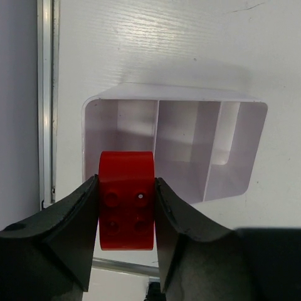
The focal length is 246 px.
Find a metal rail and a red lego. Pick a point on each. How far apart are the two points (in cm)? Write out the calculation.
Metal rail: at (45, 94), depth ~ 30.6 cm
Red lego: at (126, 200), depth ~ 14.1 cm
Difference across the image ~ 14.7 cm
Depth difference = 30.6 - 14.1 = 16.5 cm
Straight-line distance = sqrt(difference across the image**2 + depth difference**2) = sqrt(14.7**2 + 16.5**2) = 22.1 cm
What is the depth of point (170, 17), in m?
0.253
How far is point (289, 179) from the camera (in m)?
0.306
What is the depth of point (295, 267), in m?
0.031
